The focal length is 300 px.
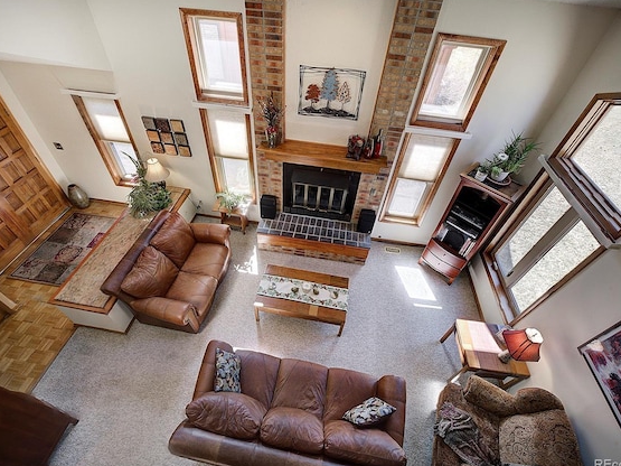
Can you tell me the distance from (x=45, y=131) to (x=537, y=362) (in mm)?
7226

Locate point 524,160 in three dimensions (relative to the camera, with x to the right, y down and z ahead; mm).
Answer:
(2686, -905, 3758)

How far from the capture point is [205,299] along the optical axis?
365 centimetres

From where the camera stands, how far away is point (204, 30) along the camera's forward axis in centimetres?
349

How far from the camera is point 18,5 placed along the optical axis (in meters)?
2.67

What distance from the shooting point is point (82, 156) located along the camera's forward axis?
15.7ft

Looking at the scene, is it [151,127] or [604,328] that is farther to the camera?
[151,127]

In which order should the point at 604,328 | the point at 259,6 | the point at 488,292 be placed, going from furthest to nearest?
the point at 488,292 > the point at 259,6 > the point at 604,328

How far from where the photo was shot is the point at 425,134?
385 cm

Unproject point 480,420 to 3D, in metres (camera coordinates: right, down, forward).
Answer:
(1.64, 1.81, 2.85)

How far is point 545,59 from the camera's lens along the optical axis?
317 cm

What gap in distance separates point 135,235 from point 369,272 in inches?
138

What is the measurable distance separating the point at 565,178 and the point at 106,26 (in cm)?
531

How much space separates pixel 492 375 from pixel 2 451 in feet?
14.9

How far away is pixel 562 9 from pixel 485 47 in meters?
0.66

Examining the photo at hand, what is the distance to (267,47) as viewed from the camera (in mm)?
3362

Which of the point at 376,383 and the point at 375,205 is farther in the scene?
the point at 375,205

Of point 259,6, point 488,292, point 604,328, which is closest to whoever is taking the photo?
point 604,328

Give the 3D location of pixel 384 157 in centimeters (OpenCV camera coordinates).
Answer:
(100, -102, 403)

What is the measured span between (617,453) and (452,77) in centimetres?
369

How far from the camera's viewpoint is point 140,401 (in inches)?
125

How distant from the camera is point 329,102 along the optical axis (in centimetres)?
378

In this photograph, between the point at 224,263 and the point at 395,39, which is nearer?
the point at 395,39
